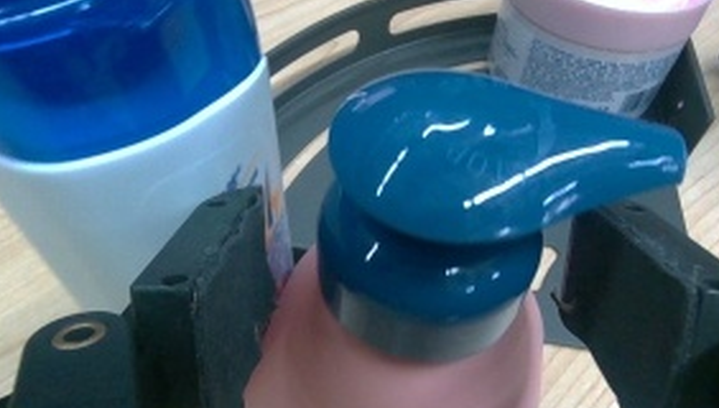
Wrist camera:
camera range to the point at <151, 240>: 3.1 in
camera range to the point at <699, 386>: 2.8 in
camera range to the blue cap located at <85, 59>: 2.6 in
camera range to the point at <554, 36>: 10.0 in
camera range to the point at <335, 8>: 14.0 in
